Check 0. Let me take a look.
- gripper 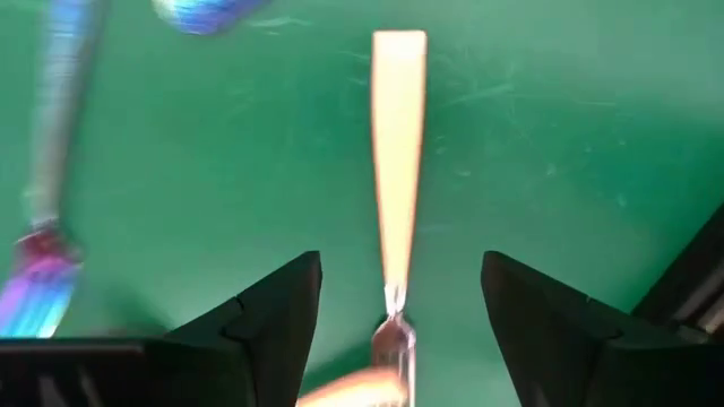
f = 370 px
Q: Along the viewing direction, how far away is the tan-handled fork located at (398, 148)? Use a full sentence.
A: The z-distance from the camera to the tan-handled fork located at (398, 148) is 6.0 inches.
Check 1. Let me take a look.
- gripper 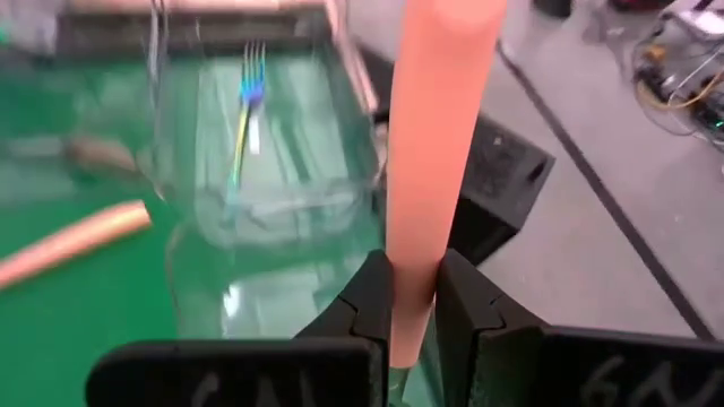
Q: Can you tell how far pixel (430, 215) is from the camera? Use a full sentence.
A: Seen from the camera, pixel (430, 215) lies at a depth of 3.8 inches.
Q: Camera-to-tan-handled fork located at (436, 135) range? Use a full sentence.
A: The distance from the camera to the tan-handled fork located at (436, 135) is 3.4 inches.
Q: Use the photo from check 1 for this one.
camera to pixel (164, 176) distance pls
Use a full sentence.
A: Pixel (164, 176) lies at roughly 13.6 inches from the camera.
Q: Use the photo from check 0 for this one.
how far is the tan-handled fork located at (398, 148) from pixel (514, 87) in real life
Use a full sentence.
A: A string stretched from pixel (514, 87) to the tan-handled fork located at (398, 148) would measure 2.1 inches.
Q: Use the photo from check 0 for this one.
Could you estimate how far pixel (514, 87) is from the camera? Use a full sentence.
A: Pixel (514, 87) sits 5.9 inches from the camera.
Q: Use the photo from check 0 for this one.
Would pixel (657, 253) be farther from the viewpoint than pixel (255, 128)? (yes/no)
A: Yes
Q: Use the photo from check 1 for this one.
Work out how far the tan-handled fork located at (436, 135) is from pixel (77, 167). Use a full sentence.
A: In the real scene, the tan-handled fork located at (436, 135) and pixel (77, 167) are separated by 14.8 inches, point to point.
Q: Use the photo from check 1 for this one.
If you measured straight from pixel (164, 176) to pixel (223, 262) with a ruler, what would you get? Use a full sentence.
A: The 3D distance between pixel (164, 176) and pixel (223, 262) comes to 4.2 inches.
